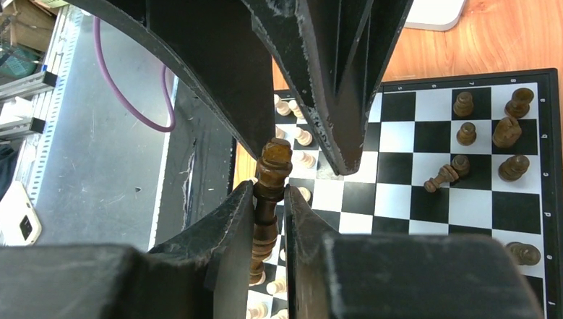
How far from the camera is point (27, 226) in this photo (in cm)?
58.2

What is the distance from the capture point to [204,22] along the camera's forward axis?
0.127 m

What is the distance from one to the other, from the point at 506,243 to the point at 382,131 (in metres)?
0.140

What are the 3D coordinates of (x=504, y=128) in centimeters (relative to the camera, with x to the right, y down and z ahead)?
(18.0, -2.5, 24.8)

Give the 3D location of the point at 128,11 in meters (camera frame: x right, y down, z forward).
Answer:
(-0.053, -0.051, 0.106)

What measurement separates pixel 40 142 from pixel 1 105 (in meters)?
0.243

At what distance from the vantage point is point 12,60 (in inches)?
91.24

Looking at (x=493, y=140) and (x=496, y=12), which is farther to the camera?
(x=496, y=12)

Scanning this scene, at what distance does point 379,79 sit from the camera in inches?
4.87

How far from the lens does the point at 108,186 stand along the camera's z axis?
0.516 meters

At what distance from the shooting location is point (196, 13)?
0.124 m

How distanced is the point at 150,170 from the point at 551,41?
0.505 metres

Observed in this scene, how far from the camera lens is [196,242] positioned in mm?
78

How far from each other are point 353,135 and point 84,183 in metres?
0.573

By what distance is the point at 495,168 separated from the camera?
26.2 centimetres

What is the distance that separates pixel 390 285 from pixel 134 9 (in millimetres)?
118

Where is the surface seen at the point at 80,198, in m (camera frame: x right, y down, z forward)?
(-0.353, 0.068, 0.542)

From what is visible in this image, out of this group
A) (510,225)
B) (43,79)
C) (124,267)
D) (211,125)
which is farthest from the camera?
(43,79)

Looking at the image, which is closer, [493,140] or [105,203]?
[493,140]

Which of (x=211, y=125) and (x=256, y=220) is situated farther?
(x=211, y=125)

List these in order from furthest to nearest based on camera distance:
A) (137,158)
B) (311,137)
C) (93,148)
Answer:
1. (93,148)
2. (137,158)
3. (311,137)

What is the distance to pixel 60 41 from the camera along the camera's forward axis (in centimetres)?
73.0
